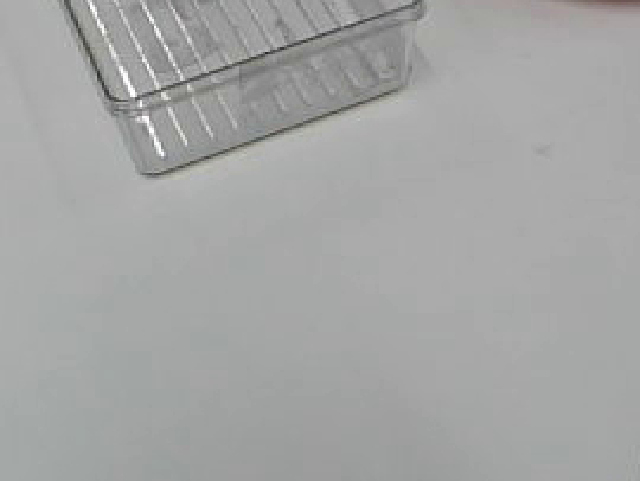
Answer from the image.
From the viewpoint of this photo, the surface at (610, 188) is 45.7 centimeters away.
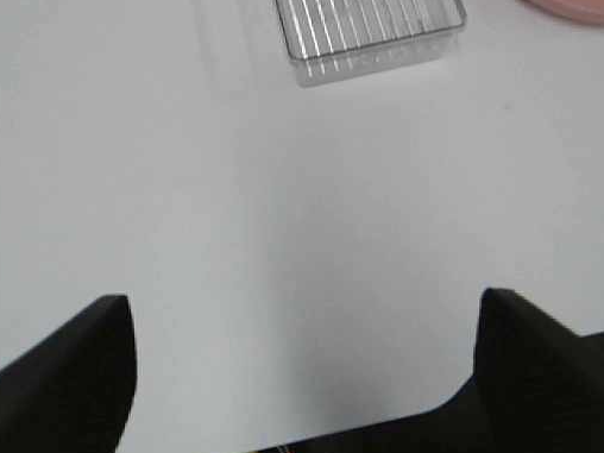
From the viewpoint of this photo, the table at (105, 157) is 44.2 centimeters away.
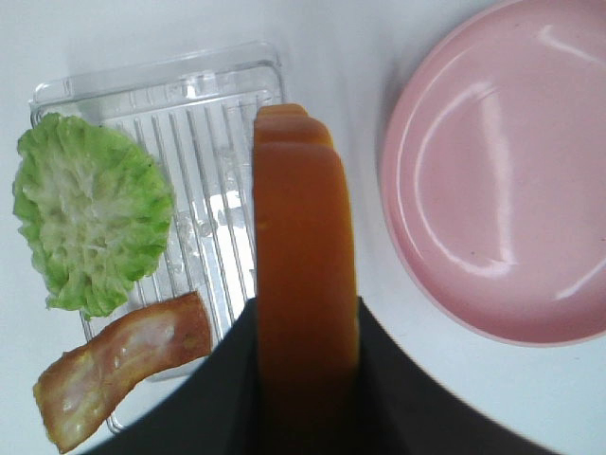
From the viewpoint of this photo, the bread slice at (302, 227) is 8.0 centimeters away.
